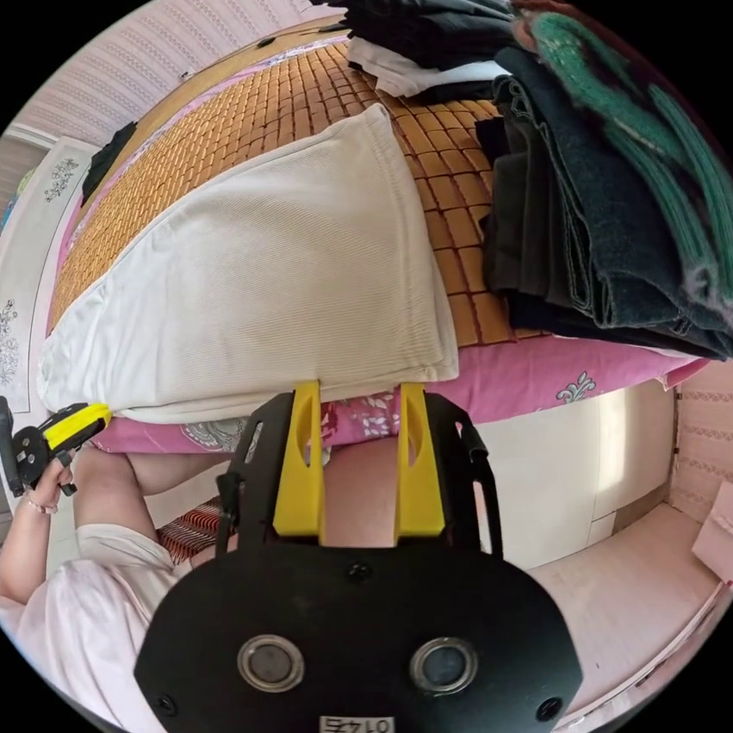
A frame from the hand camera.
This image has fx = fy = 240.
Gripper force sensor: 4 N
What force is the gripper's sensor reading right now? It reads 4 N.
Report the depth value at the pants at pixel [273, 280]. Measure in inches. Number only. 8.0
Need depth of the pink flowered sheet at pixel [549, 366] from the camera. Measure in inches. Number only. 7.3
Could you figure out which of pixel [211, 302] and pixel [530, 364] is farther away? pixel [211, 302]
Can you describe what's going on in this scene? A gripper with two fingers is held in front of a bed covered with a tan tiled mat over pink bedding. A cream-colored folded cloth lies at the near edge, with piles of mostly dark folded clothes to the right. A person in light clothing sits at the lower left, holding another black and yellow gripper.
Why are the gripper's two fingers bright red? They're actually yellow.
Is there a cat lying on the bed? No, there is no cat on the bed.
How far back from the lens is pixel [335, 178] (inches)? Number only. 7.6
